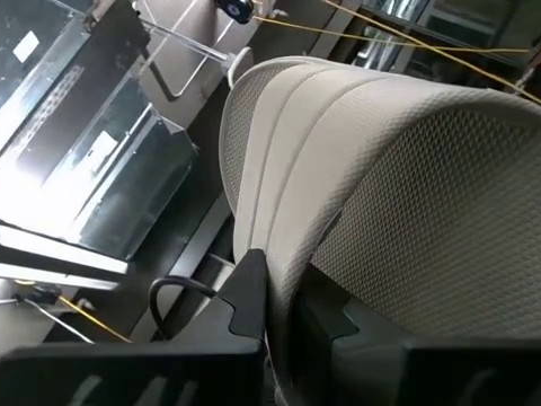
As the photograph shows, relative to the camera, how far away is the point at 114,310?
2977 millimetres

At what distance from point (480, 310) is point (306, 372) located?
0.087 metres

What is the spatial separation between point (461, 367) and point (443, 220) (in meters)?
0.106

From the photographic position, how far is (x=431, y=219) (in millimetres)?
134

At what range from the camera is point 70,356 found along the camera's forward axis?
0.033m

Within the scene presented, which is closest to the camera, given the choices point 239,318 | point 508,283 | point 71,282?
point 239,318

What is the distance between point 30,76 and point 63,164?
0.502 m

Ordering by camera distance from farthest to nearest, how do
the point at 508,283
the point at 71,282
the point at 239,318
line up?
the point at 71,282, the point at 508,283, the point at 239,318

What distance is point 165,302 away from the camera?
308.4cm

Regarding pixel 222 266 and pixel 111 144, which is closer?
pixel 111 144

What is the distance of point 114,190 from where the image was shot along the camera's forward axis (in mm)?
2427

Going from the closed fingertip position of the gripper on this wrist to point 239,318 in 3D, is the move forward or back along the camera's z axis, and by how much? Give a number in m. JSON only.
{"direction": "back", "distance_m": 0.044}

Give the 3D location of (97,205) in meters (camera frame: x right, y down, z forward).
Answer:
(-1.127, 0.018, 2.284)

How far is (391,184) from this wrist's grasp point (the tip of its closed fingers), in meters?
0.054

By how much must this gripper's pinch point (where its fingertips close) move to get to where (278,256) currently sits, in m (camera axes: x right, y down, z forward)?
(0.000, -0.005, -0.019)

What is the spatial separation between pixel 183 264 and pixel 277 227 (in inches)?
124.90

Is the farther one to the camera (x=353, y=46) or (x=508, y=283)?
(x=353, y=46)

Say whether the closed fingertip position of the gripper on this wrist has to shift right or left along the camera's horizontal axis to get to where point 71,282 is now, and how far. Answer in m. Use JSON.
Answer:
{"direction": "left", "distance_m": 0.983}

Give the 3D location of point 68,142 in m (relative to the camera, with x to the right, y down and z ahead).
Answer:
(-1.066, -0.318, 1.832)

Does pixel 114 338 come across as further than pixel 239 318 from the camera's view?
Yes

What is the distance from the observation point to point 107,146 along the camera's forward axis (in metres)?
2.113

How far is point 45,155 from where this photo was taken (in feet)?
5.690

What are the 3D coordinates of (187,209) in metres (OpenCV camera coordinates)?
(-0.752, 0.055, 3.246)

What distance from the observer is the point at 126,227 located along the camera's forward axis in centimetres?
278.3

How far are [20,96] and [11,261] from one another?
0.728 metres

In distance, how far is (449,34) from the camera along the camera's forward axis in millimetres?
3123

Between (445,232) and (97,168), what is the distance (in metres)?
2.280
